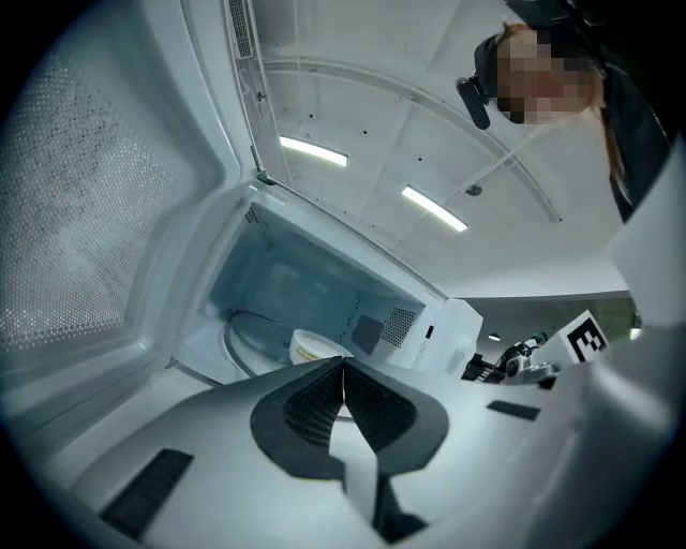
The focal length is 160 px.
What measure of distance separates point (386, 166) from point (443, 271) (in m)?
3.00

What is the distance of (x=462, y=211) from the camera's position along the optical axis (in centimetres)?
274.4

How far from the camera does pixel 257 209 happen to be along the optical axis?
0.17 m

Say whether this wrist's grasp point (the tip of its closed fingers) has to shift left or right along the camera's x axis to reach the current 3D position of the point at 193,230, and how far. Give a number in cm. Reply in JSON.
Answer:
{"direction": "left", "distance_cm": 12.6}

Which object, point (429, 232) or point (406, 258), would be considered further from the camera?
point (406, 258)

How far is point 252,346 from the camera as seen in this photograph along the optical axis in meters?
0.21

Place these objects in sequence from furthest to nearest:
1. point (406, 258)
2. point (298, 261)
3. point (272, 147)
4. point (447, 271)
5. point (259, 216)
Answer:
point (406, 258) → point (447, 271) → point (272, 147) → point (298, 261) → point (259, 216)

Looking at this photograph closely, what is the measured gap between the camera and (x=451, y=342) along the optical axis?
0.716 ft

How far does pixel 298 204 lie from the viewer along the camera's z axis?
0.17 m

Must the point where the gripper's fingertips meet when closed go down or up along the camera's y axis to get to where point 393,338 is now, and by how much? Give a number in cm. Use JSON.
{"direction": "down", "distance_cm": 5.4}

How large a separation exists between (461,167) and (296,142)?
2804mm

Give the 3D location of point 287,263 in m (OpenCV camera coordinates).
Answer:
(-0.140, -0.036, 0.416)

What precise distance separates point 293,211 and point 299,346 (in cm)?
16.3

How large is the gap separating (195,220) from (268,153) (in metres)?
4.21

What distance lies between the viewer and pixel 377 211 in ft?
14.15

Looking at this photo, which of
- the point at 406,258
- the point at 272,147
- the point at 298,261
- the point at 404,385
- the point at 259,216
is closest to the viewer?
the point at 404,385

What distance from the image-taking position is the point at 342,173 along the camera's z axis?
3.52 m

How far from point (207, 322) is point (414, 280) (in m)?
0.31

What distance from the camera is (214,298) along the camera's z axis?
221 mm

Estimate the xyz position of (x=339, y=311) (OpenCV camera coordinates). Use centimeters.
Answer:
(-0.4, 10.0, 45.7)

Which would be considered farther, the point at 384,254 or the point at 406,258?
the point at 406,258

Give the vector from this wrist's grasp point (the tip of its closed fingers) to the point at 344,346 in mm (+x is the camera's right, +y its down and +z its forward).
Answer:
(2, 124, 278)

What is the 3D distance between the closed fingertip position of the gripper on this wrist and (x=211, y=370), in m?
0.16

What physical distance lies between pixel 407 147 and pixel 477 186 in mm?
1395

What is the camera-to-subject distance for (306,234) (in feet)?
0.60

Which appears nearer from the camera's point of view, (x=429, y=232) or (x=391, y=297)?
(x=391, y=297)

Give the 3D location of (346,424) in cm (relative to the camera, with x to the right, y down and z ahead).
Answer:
(0.9, 22.5, 19.6)
